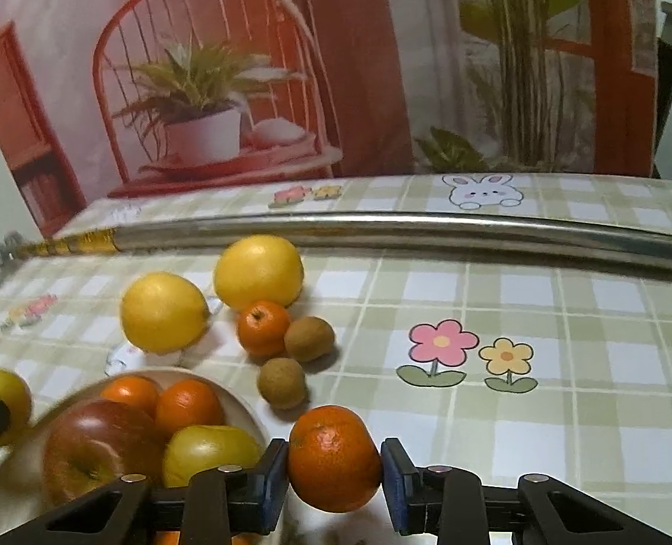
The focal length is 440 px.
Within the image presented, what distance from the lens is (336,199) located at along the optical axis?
467 mm

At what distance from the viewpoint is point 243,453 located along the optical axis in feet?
0.573

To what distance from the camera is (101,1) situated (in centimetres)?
58.8

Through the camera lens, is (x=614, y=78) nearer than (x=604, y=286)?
No

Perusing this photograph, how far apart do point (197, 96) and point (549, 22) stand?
56.4cm

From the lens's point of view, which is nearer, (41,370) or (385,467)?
(385,467)

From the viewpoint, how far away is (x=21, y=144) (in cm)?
77.5

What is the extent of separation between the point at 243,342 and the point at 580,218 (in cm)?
30.8

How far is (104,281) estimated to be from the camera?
42.7 centimetres

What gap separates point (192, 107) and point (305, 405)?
62.9 cm

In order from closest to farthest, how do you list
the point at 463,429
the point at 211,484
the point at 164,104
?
the point at 211,484 → the point at 463,429 → the point at 164,104

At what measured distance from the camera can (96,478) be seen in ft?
0.526

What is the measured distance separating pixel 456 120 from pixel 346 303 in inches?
17.94

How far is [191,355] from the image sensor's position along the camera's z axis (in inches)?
11.89

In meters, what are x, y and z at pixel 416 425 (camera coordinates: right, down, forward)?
(0.042, 0.079, 0.219)

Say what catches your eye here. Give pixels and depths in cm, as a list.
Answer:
- printed backdrop (249,69): 65.1 cm
- worktop (563,312): 26.4 cm

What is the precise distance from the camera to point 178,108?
2.319 ft

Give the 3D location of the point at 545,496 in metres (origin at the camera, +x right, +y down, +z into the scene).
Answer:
(0.043, 0.044, 0.074)
